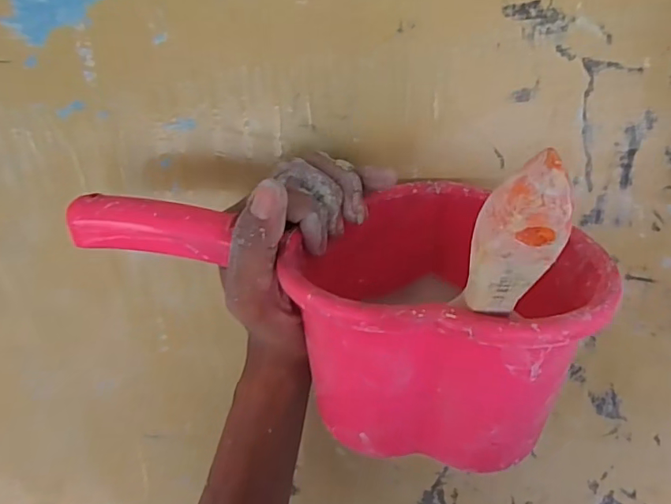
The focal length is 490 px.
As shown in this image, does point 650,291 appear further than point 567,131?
Yes

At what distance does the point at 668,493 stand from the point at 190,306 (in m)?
0.423

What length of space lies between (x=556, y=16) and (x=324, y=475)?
38.4 centimetres

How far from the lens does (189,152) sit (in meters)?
0.323

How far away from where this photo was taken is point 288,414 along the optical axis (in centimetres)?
32.0

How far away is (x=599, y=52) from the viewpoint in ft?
0.949

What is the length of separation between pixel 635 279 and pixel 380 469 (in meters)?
0.252

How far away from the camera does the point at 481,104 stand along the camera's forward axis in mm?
305

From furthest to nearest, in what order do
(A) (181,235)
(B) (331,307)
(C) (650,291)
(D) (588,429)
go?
(D) (588,429) → (C) (650,291) → (A) (181,235) → (B) (331,307)

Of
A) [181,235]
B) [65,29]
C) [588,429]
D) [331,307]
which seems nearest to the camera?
[331,307]

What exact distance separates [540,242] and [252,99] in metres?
0.208

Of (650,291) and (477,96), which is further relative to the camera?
(650,291)

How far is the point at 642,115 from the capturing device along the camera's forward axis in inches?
11.86

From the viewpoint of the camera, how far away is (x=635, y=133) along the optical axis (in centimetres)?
30.5

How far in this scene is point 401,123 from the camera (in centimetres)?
31.1

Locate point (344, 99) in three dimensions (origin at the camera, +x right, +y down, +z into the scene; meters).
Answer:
(0.006, -0.095, 0.309)

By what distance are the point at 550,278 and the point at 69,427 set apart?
15.02 inches

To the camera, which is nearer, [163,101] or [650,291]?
[163,101]

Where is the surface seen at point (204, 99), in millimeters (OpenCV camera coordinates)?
(-82, -96, 310)

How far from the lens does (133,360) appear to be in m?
0.388

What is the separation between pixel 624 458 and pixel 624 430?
29 mm

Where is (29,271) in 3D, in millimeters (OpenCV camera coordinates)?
(-220, 14, 356)

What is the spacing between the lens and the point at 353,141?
31.9cm
